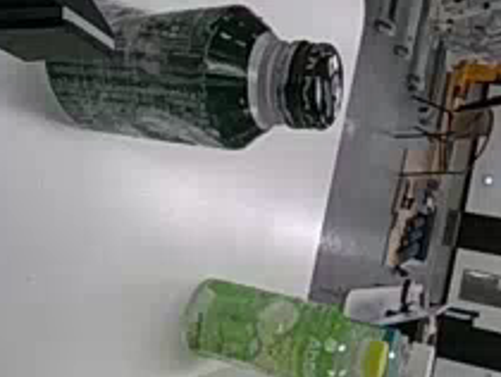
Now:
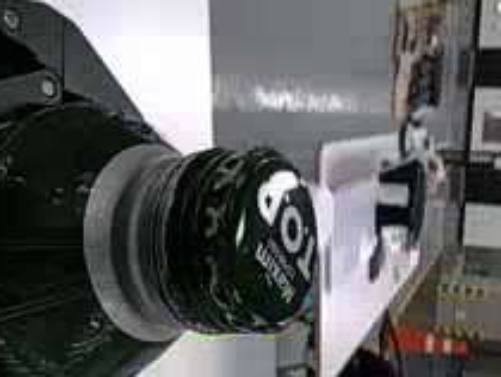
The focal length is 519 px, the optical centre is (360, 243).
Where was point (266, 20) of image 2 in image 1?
hidden
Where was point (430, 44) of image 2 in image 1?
[425, 204]
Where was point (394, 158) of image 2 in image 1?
[396, 308]
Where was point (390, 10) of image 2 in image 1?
[395, 171]
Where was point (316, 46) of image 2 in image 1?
[329, 193]
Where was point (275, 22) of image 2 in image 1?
hidden
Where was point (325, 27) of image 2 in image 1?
[340, 178]
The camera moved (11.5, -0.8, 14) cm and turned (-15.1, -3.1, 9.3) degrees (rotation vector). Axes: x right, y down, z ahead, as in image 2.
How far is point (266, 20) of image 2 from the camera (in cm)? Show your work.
Match in image 1: hidden, so can't triangulate
Depth ~ 238.2 cm
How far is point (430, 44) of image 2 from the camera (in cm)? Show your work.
Match in image 1: (425, 204)
Lens distortion: small
Corrected for the turn = (425, 204) rotated by (15.1, 3.1, -9.3) degrees = (439, 46)
Parallax in x = 439 - 430 = 9 px, too small to triangulate
Depth ~ 521.3 cm
